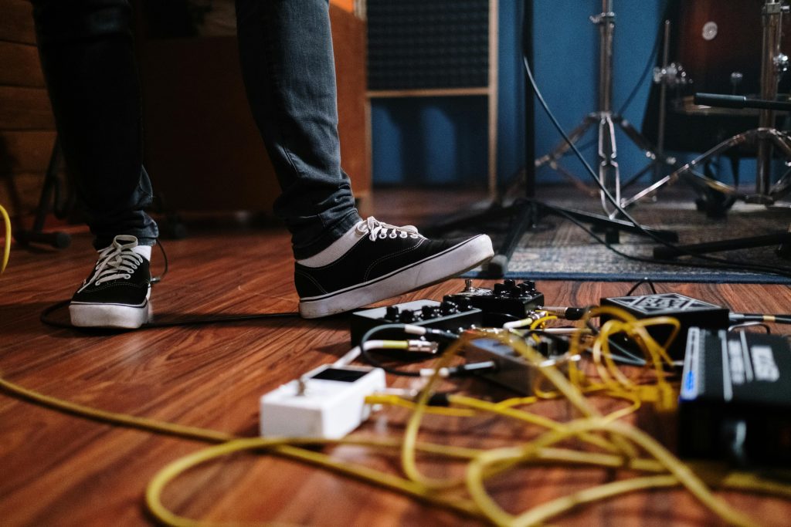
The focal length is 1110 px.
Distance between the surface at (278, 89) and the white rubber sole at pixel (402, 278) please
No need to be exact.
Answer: Around 0.3 m.
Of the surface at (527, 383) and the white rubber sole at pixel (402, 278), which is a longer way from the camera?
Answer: The white rubber sole at pixel (402, 278), I'd say.
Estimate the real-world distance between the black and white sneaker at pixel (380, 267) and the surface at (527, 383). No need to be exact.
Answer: Close to 0.4 m.
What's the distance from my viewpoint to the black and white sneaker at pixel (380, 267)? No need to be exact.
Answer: About 1.5 m from the camera.
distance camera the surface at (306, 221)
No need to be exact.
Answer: Depth: 1.5 m.
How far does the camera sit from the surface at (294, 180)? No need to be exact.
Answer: The surface at (294, 180) sits about 1.5 m away.
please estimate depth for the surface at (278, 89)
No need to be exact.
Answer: It's 1.4 m away.
